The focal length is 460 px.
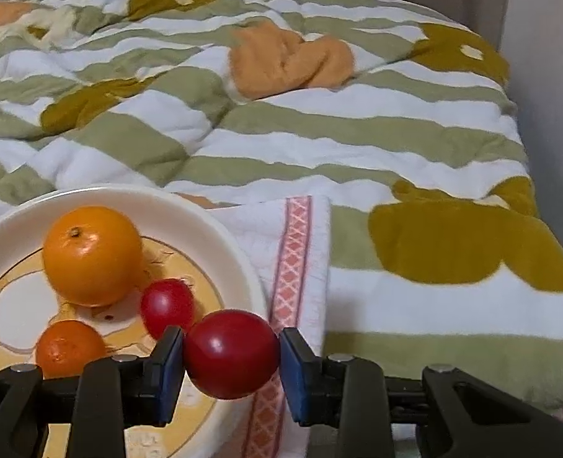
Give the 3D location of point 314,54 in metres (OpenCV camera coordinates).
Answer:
(0.062, -0.301, 0.768)

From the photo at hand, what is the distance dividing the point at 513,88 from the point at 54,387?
1.175 metres

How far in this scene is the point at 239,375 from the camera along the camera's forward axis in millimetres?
131

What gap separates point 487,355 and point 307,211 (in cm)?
20.5

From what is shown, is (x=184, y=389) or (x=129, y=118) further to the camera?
(x=129, y=118)

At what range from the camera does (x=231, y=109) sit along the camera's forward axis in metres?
0.717

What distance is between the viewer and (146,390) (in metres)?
0.097

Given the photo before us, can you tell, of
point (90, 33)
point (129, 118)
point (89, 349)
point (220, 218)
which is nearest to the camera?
point (89, 349)

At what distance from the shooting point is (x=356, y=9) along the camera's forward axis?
0.973 metres

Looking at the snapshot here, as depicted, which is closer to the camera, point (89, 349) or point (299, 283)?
point (89, 349)

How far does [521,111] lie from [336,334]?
859 millimetres

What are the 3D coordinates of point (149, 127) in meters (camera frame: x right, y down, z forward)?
(-0.180, -0.140, 0.610)

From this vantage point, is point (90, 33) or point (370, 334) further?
point (90, 33)

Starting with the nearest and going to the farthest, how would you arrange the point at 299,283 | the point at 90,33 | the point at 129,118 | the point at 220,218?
the point at 299,283 → the point at 220,218 → the point at 129,118 → the point at 90,33

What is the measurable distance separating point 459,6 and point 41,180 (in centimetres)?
119.5

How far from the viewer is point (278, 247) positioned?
299 millimetres

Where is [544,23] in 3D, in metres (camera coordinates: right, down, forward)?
(0.579, -0.434, 0.809)

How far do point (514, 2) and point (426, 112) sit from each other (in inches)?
22.90

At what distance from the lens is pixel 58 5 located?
961 millimetres

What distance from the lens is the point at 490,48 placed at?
0.893 metres

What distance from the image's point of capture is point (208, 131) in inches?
26.69

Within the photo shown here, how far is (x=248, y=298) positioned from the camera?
0.234 m

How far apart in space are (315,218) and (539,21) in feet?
2.884
